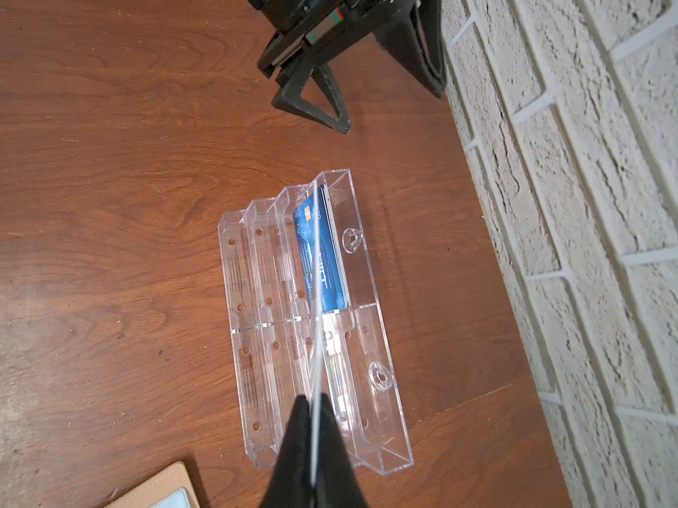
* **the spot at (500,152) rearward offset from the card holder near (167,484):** 6.0 in
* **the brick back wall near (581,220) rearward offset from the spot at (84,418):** 3.9 in
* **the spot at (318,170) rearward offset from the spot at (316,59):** 3.5 in
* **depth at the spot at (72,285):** 8.7 in
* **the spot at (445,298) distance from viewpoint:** 13.9 in
